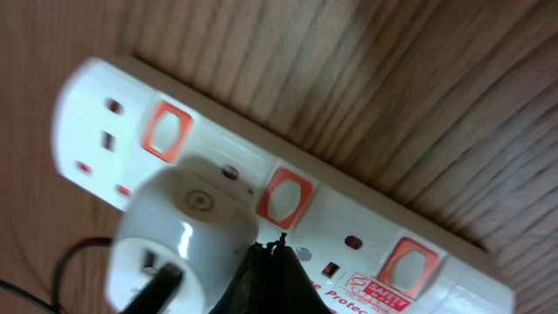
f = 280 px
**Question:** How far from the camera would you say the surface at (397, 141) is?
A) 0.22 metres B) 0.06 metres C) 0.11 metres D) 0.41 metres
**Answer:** C)

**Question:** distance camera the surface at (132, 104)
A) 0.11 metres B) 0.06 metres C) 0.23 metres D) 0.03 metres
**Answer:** A)

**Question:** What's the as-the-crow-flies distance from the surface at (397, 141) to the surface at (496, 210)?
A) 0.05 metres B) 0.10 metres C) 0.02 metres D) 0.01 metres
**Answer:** A)

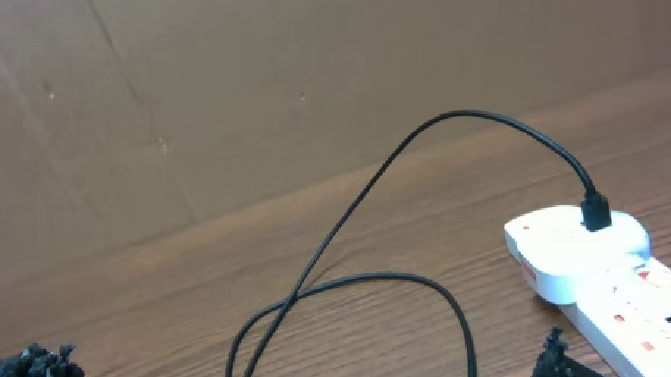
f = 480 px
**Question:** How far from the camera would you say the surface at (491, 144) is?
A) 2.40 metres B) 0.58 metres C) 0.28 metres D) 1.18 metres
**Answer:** B)

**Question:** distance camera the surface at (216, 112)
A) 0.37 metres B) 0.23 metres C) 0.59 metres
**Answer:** C)

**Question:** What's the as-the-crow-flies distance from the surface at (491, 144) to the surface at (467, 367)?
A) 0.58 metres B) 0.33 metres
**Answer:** B)

